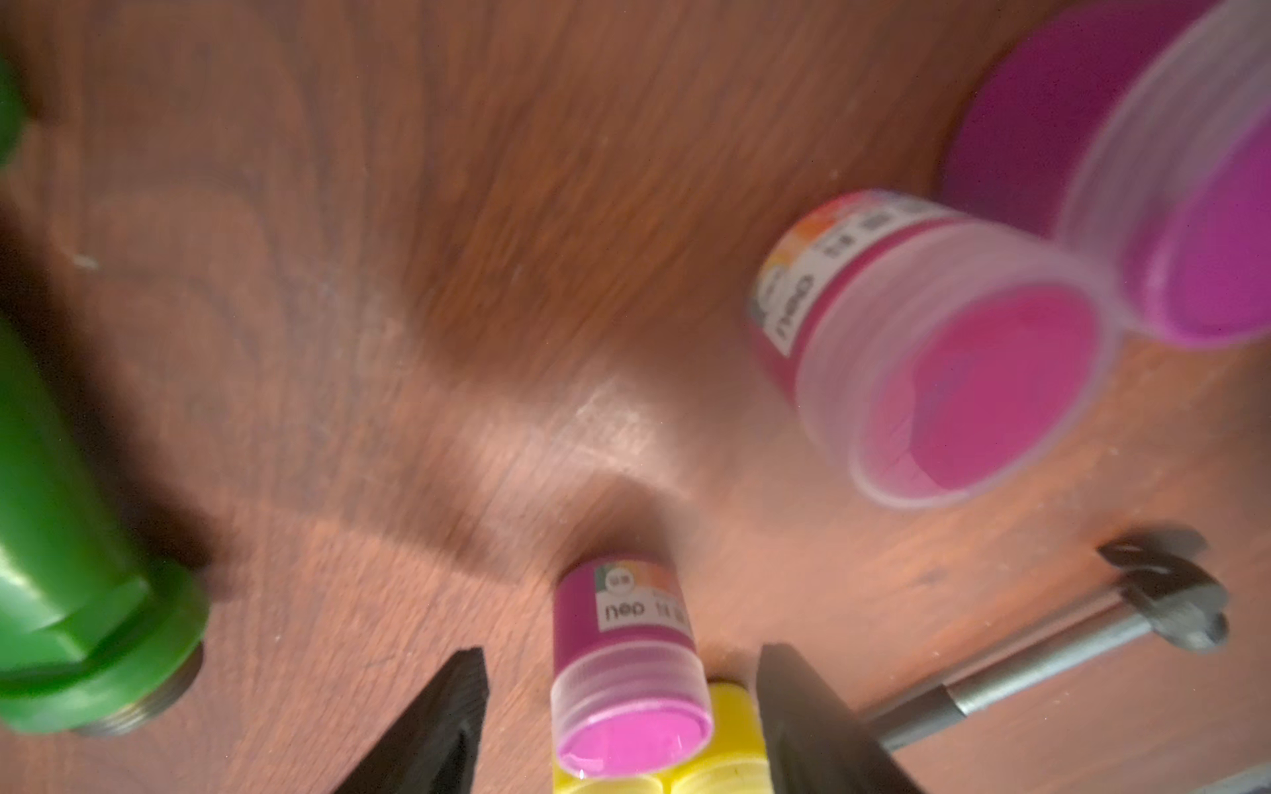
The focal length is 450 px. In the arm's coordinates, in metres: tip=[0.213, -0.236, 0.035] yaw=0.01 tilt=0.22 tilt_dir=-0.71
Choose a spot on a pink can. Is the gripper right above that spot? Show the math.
Pink can: pixel (618, 618)
Where the gripper would land: (626, 659)
Error right in the picture ≈ -0.001 m
Error up in the picture ≈ 0.005 m
Picture right, in the arm's axes = (cos(yaw), sin(yaw)) = (cos(0.01), sin(0.01)) = (1.000, 0.010)
Picture up, in the arm's axes = (-sin(yaw), cos(yaw)) = (-0.010, 1.000)
Move = error right × picture right + error up × picture up = -0.001 × (1.000, 0.010) + 0.005 × (-0.010, 1.000) = (-0.001, 0.005) m
Goal = tip + move = (0.213, -0.236) + (-0.001, 0.005) = (0.212, -0.231) m
Length of the move = √((-0.001)² + 0.005²) = 0.005 m
Lined up (within 0.02 m)? 0.005 < 0.02, so yes
